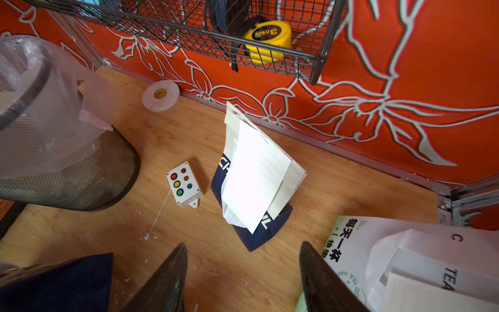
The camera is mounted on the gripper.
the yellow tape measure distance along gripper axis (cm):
18
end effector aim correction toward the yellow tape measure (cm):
right 3 / up 11
